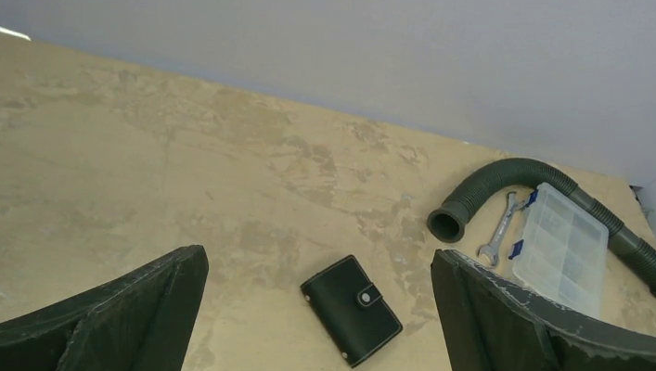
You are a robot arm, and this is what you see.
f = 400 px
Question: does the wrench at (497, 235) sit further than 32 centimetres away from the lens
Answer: Yep

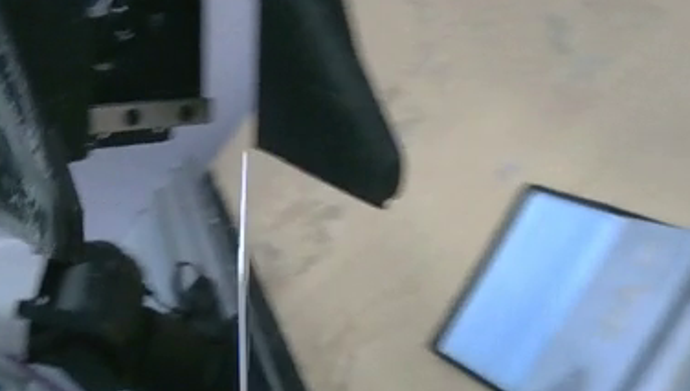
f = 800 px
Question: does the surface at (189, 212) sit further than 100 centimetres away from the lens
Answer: Nope

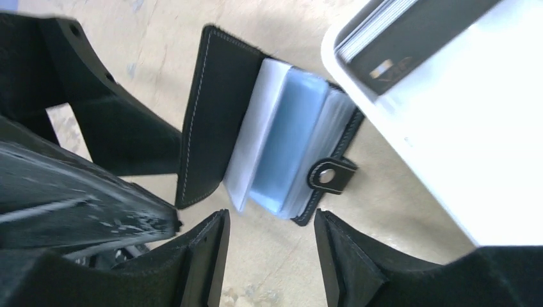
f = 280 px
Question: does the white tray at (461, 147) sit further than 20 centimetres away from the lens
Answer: Nope

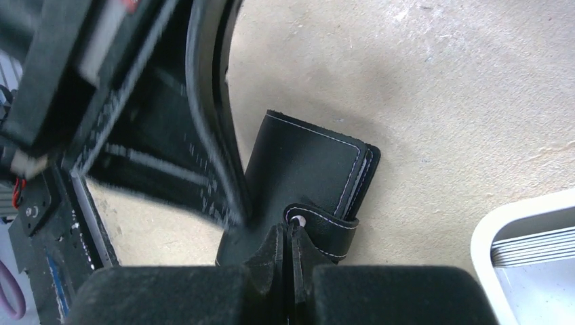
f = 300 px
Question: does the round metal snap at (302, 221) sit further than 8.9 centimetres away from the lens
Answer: Yep

